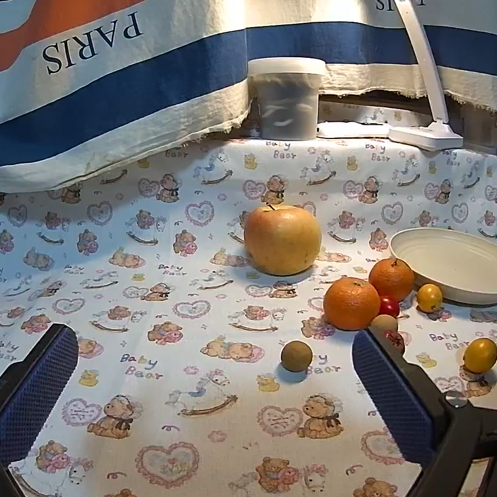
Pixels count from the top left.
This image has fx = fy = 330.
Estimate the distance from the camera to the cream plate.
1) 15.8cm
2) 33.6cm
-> 2
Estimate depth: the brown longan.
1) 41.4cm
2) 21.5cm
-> 2
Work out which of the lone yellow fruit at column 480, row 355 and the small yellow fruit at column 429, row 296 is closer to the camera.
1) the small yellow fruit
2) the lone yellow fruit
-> 2
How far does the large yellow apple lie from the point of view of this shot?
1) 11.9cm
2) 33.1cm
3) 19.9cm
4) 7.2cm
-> 2
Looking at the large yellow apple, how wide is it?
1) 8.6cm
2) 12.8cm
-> 1
